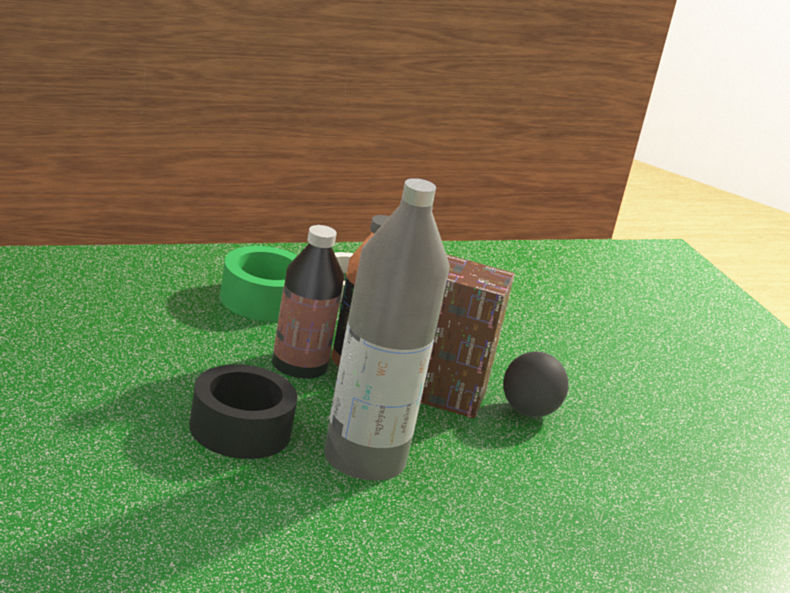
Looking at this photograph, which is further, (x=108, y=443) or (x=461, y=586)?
(x=108, y=443)

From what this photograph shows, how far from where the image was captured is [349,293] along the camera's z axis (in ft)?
5.324

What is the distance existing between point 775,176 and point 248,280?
11.140 ft

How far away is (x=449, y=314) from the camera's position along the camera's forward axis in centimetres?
156.7

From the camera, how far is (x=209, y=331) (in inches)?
66.14

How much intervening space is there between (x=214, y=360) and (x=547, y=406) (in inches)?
14.86

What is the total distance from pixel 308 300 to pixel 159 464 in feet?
0.860

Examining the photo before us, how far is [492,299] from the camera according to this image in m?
1.547

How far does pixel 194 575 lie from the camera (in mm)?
1284

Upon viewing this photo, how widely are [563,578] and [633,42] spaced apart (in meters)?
1.095

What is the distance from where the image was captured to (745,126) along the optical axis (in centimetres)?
475.4

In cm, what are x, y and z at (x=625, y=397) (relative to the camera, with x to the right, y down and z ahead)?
(27.6, 12.1, 172.0)

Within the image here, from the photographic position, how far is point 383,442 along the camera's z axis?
1.448 metres

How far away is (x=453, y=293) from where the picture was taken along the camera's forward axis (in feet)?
5.105

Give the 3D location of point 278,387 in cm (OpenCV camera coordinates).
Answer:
(-12.2, 9.5, 150.5)

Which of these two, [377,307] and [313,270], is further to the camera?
[313,270]

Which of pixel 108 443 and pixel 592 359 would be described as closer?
pixel 108 443
